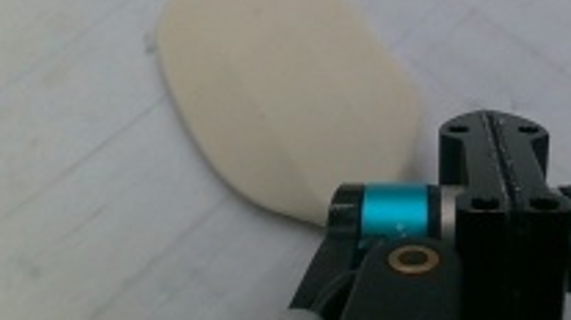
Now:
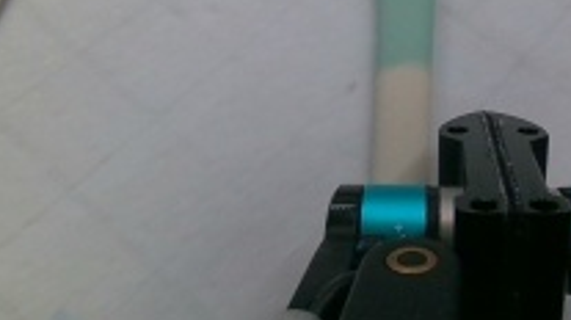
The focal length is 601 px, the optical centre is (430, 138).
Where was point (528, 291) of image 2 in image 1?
on the gripper
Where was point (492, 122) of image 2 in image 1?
on the gripper
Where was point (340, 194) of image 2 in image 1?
on the gripper
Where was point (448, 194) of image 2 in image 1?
on the gripper
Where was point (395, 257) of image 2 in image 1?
on the gripper
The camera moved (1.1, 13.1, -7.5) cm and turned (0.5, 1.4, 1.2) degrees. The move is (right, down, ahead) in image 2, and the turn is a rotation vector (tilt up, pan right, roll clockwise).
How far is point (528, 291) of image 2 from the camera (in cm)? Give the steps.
Match in image 1: it moves with the camera, so can't triangulate
Depth ≈ 7.4 cm
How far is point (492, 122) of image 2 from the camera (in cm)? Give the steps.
Match in image 1: it moves with the camera, so can't triangulate
Depth ≈ 9.7 cm
